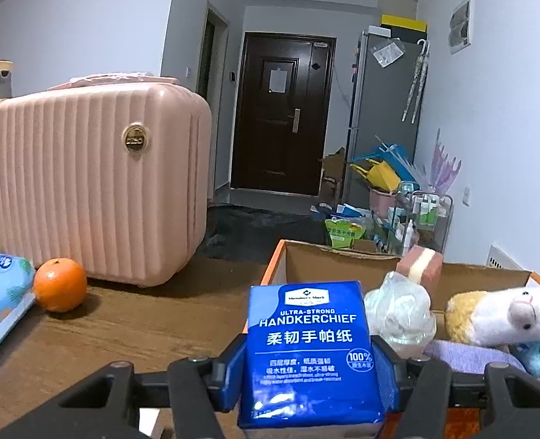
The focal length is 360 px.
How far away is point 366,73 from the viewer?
274.2 cm

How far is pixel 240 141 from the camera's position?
489.4cm

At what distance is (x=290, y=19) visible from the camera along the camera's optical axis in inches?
169.48

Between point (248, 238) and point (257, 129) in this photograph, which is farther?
point (257, 129)

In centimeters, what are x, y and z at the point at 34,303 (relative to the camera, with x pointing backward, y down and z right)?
(-35.7, 9.2, -28.7)

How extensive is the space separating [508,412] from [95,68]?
3158 millimetres

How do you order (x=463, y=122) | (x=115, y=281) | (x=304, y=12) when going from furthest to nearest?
(x=304, y=12), (x=463, y=122), (x=115, y=281)

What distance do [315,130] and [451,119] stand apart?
111.52 inches

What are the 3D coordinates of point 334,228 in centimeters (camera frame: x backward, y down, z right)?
(-265.3, 6.8, 48.0)

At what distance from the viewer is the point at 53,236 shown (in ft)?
1.316

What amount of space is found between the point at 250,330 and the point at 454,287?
34.9 centimetres

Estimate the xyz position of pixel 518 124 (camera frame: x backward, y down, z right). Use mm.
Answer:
(-1171, -415, 987)

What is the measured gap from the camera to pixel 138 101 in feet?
1.143

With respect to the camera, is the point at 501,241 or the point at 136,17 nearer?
the point at 501,241

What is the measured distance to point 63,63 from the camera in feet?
8.303

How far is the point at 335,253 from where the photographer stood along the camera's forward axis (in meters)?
0.412

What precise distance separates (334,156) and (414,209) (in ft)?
9.007

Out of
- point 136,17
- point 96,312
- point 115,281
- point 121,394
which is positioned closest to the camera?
point 121,394

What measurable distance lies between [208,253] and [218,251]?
37 mm

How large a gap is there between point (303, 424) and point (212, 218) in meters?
1.206

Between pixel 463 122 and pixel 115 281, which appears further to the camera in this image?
pixel 463 122

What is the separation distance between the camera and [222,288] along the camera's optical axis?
1.468 feet

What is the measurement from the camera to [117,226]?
1.271 ft
